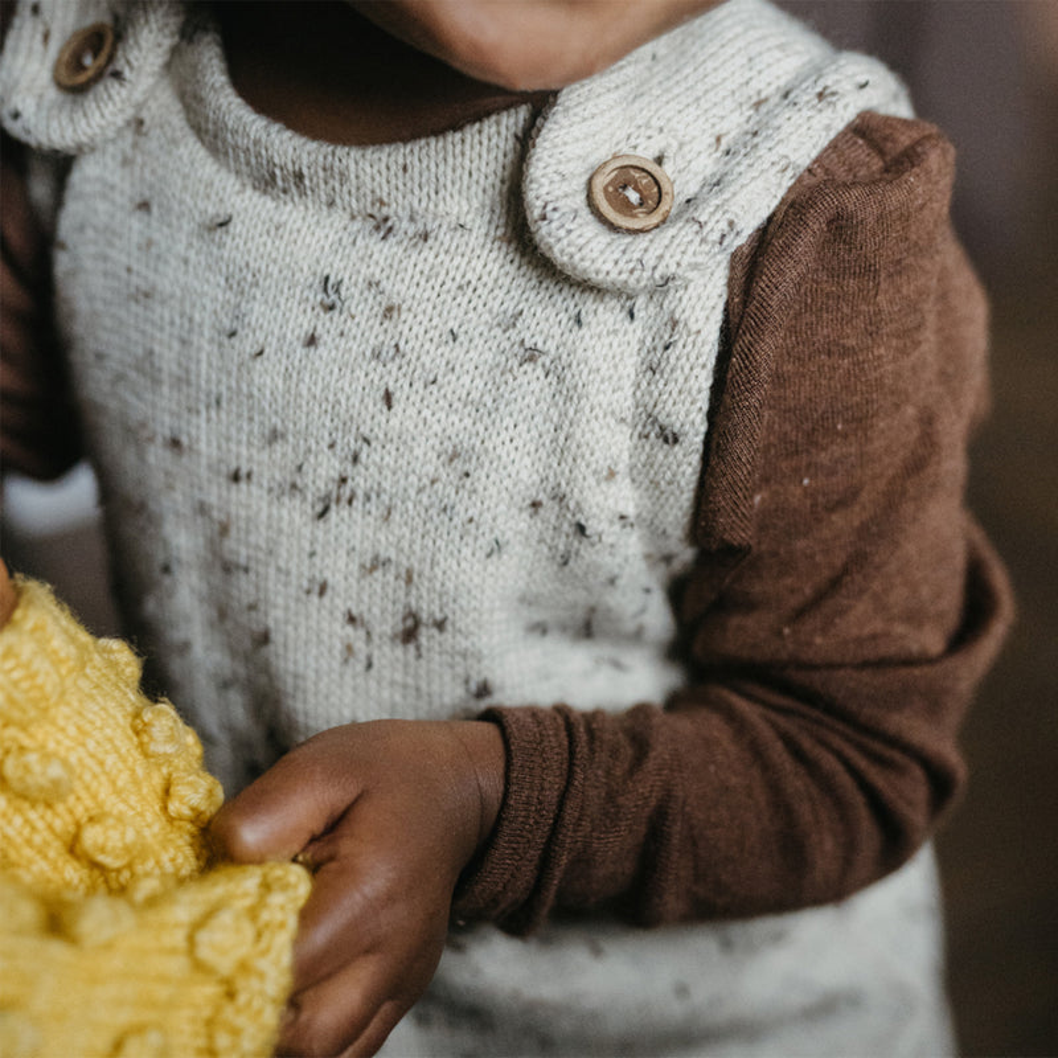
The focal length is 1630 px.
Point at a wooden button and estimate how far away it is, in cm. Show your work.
Position in the image: (630, 193)
Opposite edges: (589, 183), (671, 203)
Apparent span = sqrt((671 - 589)^2 + (203 - 183)^2) = 84 px
Physical span: about 2.1 cm
Distance from the camera = focal length * physical span / apparent span = 1630 * 2.1 / 84 = 40.8 cm
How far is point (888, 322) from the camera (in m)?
0.422
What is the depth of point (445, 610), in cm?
45.0
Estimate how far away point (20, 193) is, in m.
0.500
